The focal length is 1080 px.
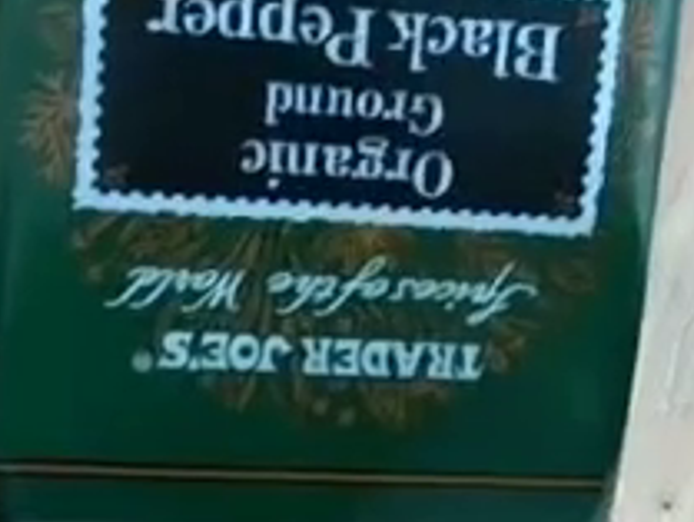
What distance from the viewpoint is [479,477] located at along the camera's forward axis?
0.315 ft

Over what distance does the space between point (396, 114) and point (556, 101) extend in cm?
1.3

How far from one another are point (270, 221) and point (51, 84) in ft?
0.067

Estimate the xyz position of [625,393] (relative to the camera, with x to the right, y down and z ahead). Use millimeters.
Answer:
(24, 11, 97)

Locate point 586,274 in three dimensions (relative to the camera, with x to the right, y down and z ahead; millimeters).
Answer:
(20, 1, 93)

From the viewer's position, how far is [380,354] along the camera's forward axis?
92mm

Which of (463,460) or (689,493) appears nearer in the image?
(463,460)

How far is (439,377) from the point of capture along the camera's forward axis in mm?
93

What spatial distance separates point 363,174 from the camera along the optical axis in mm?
87

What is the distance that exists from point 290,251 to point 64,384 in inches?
0.84

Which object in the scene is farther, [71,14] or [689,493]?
[689,493]

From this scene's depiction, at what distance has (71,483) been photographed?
0.090 metres

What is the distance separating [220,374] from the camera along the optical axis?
90 millimetres

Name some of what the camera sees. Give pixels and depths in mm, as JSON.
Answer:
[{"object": "tin", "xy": [333, 78], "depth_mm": 85}]

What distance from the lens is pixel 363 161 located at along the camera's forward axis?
87 millimetres

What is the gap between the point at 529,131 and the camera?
0.292 feet
